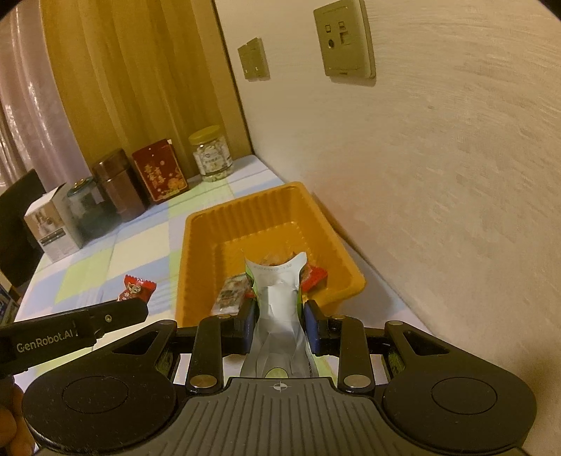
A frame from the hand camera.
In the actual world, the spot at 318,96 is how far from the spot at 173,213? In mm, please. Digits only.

461

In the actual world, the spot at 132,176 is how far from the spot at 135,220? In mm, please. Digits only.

123

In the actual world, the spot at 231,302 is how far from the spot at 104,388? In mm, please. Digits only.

279

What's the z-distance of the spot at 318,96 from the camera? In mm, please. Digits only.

302

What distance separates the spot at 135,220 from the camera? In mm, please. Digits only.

653

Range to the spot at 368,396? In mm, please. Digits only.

52

